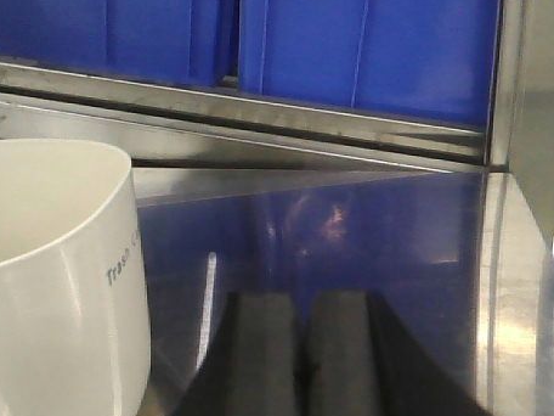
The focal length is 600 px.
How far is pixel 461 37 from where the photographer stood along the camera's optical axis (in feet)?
1.790

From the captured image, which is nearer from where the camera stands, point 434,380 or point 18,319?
point 434,380

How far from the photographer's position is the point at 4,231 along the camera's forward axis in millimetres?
310

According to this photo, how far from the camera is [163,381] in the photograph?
0.288m

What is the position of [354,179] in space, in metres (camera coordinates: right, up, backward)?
(0.070, 0.026, -0.540)

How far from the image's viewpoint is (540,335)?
32.2 cm

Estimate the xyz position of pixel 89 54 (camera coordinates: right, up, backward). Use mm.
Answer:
(-210, 173, -676)

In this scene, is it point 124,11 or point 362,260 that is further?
point 124,11

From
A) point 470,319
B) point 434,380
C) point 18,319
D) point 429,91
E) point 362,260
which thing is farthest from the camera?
point 429,91

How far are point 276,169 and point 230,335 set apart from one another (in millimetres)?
474

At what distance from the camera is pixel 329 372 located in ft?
0.301

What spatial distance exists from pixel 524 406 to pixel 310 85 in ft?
1.290

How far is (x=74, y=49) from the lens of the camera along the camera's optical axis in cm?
67.6

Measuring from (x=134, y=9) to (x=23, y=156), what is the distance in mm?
399

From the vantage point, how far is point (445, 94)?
0.583 metres

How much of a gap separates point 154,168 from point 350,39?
0.223m

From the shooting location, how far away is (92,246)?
8.66 inches

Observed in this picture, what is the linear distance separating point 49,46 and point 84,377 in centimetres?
54.5

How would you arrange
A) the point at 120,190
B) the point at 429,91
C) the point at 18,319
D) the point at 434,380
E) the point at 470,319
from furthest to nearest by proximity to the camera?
the point at 429,91
the point at 470,319
the point at 120,190
the point at 18,319
the point at 434,380

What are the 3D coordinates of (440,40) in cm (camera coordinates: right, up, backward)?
(15.3, 15.6, -54.9)

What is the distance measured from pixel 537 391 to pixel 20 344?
224 millimetres

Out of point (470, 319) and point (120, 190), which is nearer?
point (120, 190)

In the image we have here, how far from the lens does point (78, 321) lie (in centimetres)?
21.9
